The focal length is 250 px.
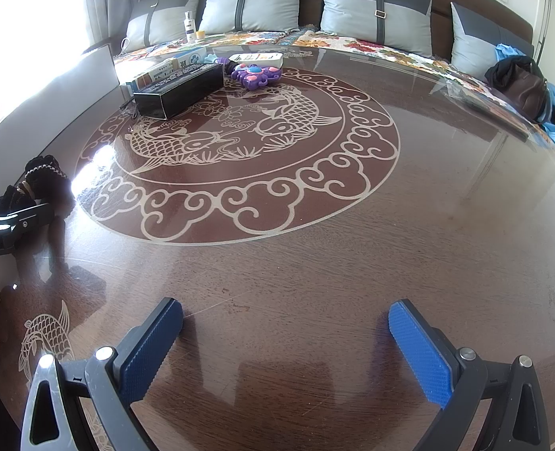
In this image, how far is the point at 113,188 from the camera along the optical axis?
6.76 inches

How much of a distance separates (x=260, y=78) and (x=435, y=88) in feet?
1.03

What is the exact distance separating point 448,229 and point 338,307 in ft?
0.33

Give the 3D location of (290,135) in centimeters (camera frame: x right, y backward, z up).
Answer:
(1.1, -20.2, 7.8)

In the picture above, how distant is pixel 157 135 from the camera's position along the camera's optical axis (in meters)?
0.21

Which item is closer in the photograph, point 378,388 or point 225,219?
point 378,388

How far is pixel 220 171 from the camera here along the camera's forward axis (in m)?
0.17

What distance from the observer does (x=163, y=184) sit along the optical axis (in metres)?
0.17

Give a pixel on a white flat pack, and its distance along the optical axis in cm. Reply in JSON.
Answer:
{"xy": [256, 58], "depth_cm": 32.0}

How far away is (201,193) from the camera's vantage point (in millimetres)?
162

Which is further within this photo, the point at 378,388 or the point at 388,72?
the point at 388,72

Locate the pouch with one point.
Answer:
(40, 179)

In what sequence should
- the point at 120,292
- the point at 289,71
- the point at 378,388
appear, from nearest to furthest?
the point at 378,388 < the point at 120,292 < the point at 289,71

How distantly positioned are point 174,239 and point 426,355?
0.14 meters

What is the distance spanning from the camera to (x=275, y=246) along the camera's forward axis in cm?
13.6

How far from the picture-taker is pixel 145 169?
18.2 cm

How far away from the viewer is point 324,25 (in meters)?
0.86

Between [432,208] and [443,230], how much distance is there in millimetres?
19

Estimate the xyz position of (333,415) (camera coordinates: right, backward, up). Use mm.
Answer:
(24, -82, -84)
